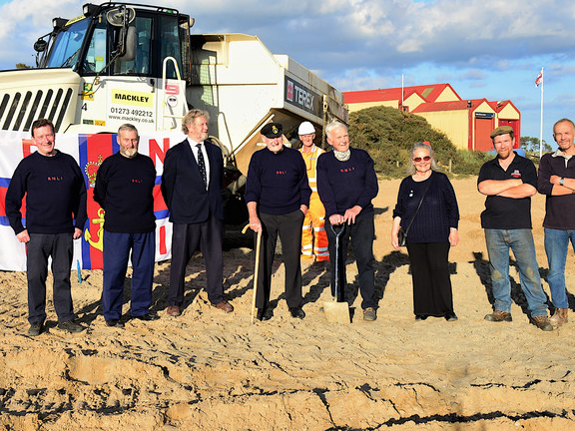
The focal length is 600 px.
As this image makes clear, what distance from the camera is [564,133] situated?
16.9ft

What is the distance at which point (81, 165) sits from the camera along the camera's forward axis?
7.22 meters

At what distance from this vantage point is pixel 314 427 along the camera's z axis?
10.9ft

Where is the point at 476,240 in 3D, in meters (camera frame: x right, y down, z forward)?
(3.28, 0.44, 10.63)

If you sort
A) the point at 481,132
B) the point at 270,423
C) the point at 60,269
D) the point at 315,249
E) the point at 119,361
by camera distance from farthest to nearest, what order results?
the point at 481,132, the point at 315,249, the point at 60,269, the point at 119,361, the point at 270,423

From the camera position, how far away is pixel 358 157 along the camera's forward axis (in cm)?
575

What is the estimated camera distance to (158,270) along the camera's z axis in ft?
25.6

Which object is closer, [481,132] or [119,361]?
[119,361]

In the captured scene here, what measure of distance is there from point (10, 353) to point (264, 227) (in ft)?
8.16

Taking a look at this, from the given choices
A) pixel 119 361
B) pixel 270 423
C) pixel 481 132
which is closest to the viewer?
pixel 270 423

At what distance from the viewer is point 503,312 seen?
5710mm

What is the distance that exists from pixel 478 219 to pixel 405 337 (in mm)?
8121

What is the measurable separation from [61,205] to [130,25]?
3.96 metres

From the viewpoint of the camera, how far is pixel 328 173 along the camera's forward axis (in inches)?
227

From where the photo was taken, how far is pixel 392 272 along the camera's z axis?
306 inches

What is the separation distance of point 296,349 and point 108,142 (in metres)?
4.04

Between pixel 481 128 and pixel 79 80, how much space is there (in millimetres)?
36751

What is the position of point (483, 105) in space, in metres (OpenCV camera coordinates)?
(13.07, -7.38, 40.80)

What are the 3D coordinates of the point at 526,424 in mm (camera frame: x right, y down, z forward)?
(1272, 1116, 3295)

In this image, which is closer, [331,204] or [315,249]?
[331,204]

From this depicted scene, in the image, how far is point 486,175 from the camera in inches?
216

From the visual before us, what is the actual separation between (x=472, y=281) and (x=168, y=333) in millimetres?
3815
